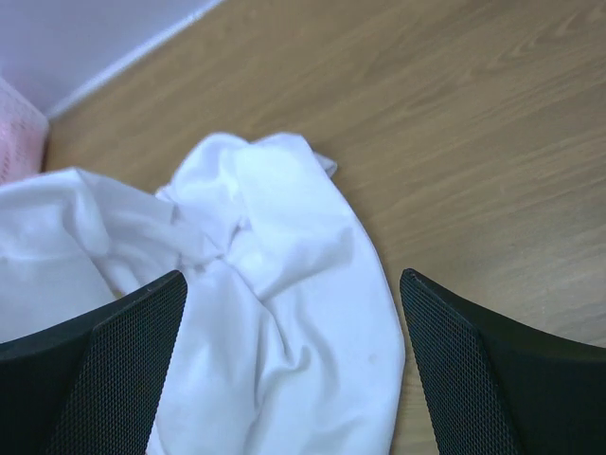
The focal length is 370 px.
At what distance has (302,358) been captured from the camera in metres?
0.303

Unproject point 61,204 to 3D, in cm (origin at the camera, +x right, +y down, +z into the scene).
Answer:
(-19.4, -2.0, 29.1)

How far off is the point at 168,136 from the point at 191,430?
0.348 meters

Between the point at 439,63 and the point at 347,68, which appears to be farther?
the point at 347,68

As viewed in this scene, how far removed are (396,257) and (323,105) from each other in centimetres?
17.5

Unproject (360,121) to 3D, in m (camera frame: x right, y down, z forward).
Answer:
(0.051, -0.100, 0.347)

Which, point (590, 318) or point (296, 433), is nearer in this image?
point (590, 318)

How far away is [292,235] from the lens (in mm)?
308

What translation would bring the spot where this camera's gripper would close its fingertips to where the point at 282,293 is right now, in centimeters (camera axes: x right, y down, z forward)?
(-1.4, 3.7, 18.1)

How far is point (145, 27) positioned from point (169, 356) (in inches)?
23.03

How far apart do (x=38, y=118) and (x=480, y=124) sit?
0.669 m

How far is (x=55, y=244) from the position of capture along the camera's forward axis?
28.4 centimetres

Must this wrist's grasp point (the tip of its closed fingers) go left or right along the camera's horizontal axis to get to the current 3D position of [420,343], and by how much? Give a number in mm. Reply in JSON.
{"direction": "right", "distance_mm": 45}

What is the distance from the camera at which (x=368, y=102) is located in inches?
13.72

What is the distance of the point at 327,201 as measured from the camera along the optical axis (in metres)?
0.306

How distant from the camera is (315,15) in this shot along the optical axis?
41.8 cm

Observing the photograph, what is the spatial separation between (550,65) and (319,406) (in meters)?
0.316

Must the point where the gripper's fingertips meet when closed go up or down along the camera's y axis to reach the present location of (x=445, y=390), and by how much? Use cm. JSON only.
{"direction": "down", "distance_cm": 2.5}

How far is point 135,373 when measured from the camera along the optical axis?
0.106m

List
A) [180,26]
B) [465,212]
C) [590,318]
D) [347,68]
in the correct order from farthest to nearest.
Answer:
[180,26], [347,68], [465,212], [590,318]

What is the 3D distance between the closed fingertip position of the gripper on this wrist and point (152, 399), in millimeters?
63

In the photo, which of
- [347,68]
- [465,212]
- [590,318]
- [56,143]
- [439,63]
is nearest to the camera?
[590,318]

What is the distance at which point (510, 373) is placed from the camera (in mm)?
70

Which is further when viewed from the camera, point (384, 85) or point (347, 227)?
point (384, 85)

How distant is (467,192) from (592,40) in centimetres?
14.4

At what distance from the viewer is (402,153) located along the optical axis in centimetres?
31.7

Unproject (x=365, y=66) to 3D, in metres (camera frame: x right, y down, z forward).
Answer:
(0.058, -0.159, 0.363)
